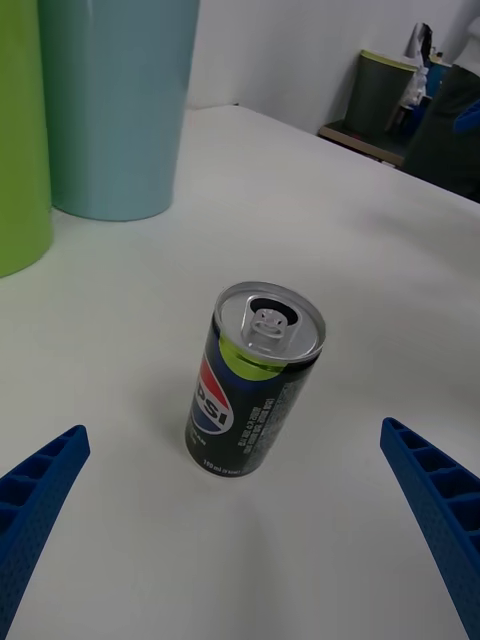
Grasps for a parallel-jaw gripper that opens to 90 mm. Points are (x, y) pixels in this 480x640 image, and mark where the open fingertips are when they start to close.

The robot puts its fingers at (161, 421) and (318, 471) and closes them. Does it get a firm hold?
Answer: No

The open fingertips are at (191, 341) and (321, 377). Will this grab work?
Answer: Yes

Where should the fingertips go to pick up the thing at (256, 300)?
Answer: [[187, 336], [327, 386]]

